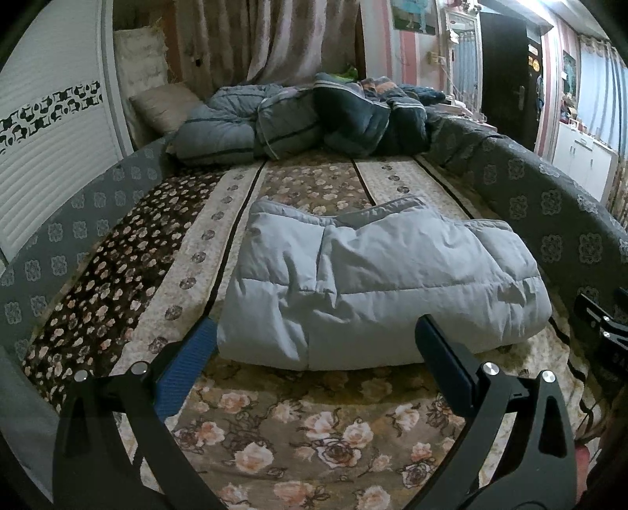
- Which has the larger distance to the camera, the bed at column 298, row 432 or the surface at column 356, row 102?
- the surface at column 356, row 102
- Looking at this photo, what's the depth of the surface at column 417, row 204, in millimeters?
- 359 millimetres
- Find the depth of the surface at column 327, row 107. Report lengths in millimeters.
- 963 millimetres
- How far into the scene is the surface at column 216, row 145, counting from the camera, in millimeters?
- 1061 millimetres
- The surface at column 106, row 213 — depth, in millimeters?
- 750 millimetres
